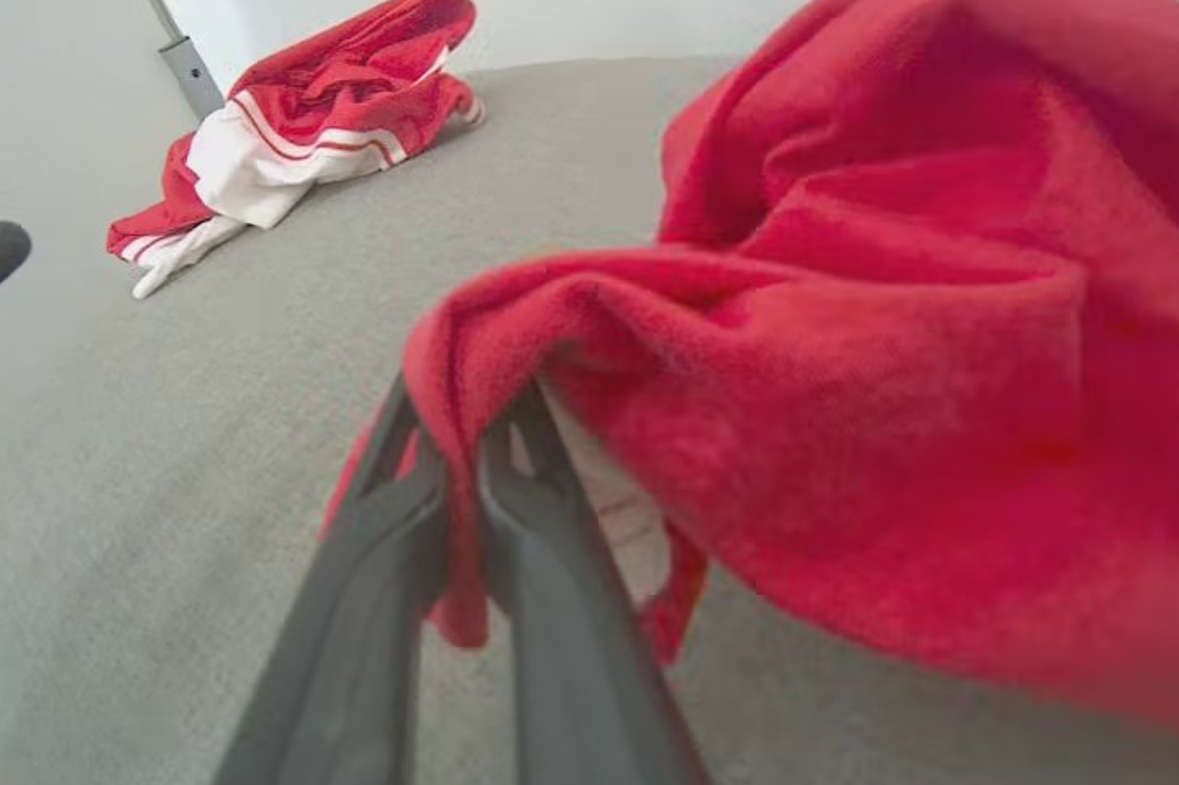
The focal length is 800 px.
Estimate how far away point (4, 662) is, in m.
0.282
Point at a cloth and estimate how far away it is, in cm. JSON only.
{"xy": [343, 102], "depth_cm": 45.4}
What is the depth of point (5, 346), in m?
0.988
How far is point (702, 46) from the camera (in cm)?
65.1
